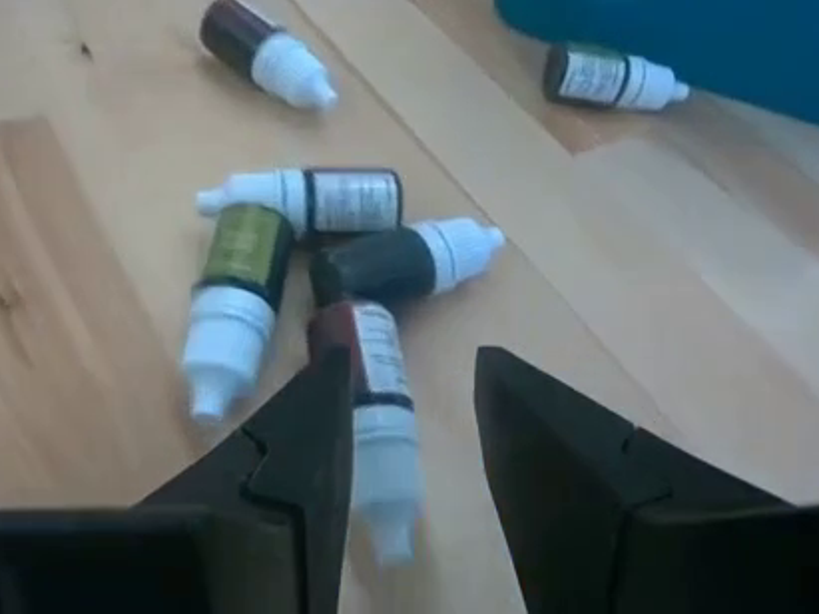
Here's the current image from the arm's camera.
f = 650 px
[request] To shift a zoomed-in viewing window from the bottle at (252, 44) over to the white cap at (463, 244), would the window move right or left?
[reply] right
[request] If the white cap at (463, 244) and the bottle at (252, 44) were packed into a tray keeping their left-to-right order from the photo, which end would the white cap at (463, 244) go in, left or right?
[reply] right
